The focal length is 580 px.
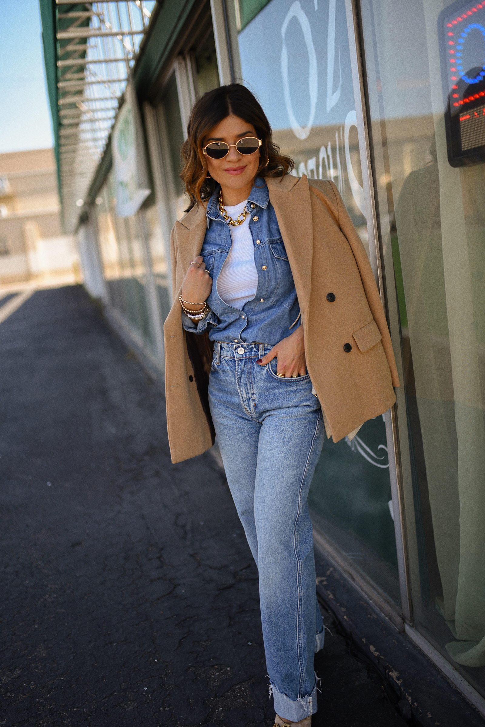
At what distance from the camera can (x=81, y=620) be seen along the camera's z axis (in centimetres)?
271

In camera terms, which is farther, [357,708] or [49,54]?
[49,54]

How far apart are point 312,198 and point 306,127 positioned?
1.08 metres

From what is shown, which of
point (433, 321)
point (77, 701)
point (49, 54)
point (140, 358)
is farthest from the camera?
point (140, 358)

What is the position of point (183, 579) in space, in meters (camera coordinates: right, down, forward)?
(-0.30, 1.11, 2.98)

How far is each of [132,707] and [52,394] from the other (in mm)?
5787

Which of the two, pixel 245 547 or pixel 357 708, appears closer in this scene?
pixel 357 708

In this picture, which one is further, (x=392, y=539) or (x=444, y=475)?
(x=392, y=539)

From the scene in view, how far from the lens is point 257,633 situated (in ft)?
8.21

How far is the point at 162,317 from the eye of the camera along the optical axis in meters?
7.53

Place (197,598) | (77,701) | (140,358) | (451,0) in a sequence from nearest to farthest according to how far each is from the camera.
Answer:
(451,0) → (77,701) → (197,598) → (140,358)

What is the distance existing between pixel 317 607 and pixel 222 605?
734 millimetres

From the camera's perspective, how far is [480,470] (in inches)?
68.2

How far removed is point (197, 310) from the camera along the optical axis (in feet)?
6.36

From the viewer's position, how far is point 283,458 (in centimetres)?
182

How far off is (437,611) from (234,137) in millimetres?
1801

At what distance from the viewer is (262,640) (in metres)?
2.44

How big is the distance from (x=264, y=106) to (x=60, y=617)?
2.87 metres

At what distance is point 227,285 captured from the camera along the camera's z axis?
6.25 ft

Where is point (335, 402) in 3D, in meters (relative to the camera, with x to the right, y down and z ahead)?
(0.29, 0.12, 1.79)

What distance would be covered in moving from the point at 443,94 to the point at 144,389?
6.04 m

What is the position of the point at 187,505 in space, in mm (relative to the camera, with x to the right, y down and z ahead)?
(-366, 946, 3855)

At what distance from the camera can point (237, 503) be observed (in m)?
2.09
